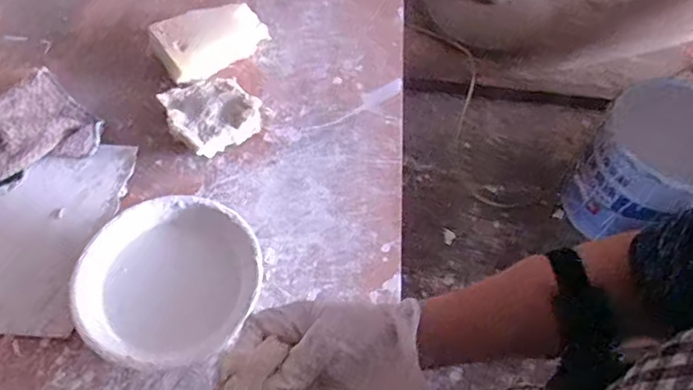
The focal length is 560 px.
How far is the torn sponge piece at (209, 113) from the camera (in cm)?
67.3
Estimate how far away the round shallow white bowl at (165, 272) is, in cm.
54.9
